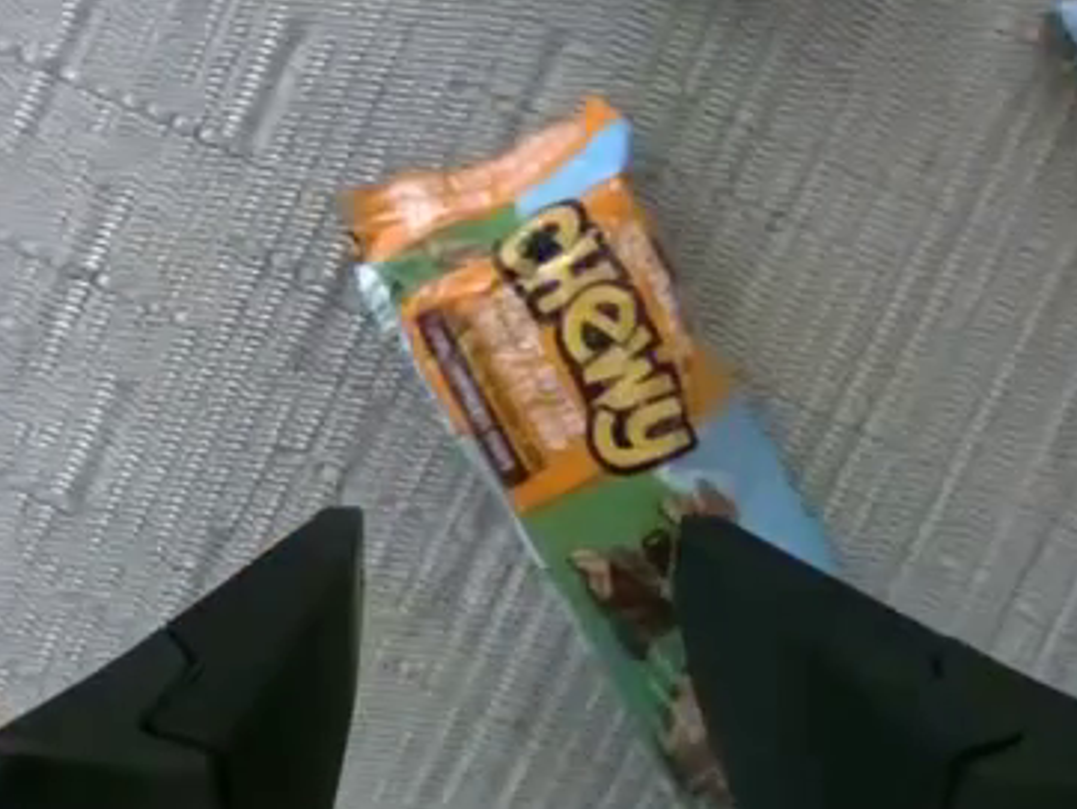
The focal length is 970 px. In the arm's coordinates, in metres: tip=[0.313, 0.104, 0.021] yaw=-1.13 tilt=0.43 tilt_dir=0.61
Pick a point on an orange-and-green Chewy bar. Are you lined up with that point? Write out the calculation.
Orange-and-green Chewy bar: pixel (566, 417)
Spot straight below the gripper: (537, 555)
Gap right in the image ≈ 0.004 m
Gap up in the image ≈ 0.017 m
Image right, in the arm's axes = (cos(yaw), sin(yaw)) = (cos(-1.13), sin(-1.13)) = (0.427, -0.904)
Image up, in the arm's axes = (-sin(yaw), cos(yaw)) = (0.904, 0.427)
Move = gap right × image right + gap up × image up = 0.004 × (0.427, -0.904) + 0.017 × (0.904, 0.427) = (0.017, 0.004) m
New position = tip + move = (0.313, 0.104) + (0.017, 0.004) = (0.330, 0.108) m
Distance to move = √(0.017² + 0.004²) = 0.017 m
Lined up (within 0.02 m)? 0.017 < 0.02, so yes
